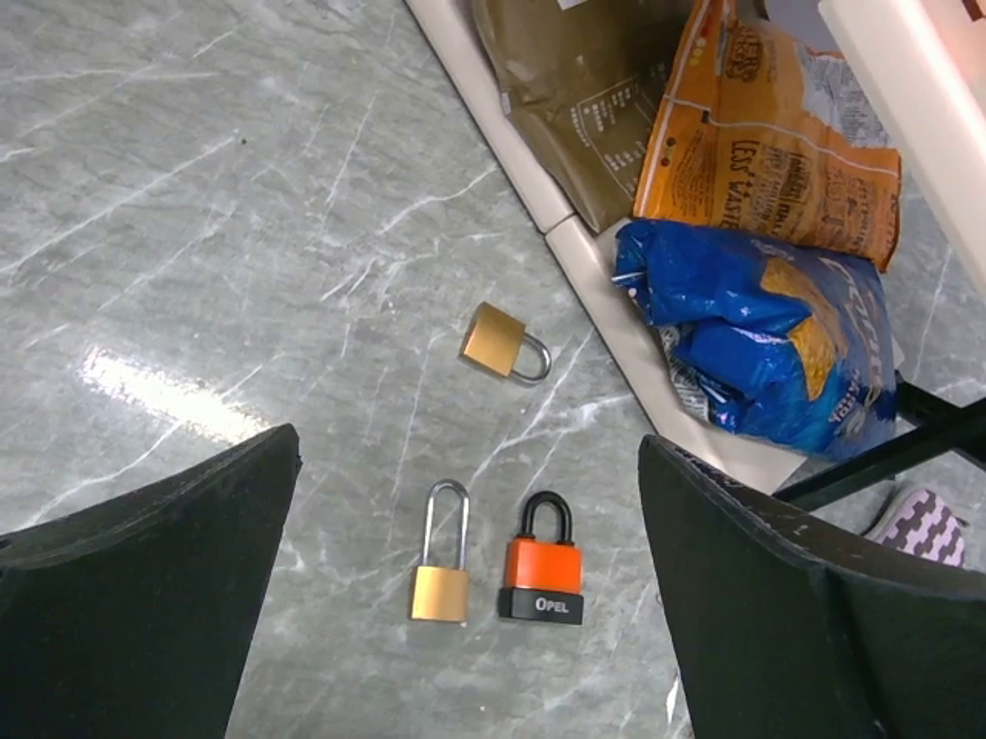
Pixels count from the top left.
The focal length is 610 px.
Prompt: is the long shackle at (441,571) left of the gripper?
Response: yes

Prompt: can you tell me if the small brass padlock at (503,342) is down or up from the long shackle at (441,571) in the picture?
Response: up

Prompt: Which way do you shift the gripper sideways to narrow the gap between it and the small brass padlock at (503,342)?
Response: right

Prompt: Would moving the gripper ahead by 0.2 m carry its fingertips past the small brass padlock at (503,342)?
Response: yes

